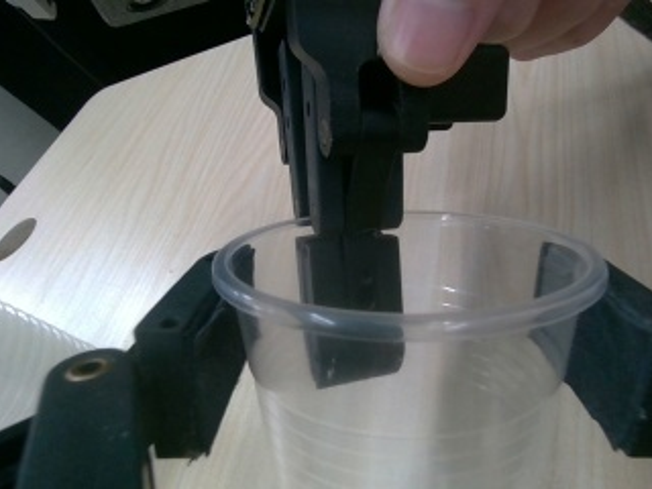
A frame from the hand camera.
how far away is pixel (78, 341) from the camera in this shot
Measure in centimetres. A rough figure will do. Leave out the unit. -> 22
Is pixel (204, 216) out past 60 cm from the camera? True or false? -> False
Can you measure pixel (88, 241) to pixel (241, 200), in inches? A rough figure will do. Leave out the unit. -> 6
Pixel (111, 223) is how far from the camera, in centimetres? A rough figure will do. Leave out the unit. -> 36
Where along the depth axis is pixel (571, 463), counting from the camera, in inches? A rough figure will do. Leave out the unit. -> 5
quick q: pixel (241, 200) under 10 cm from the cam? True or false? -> False
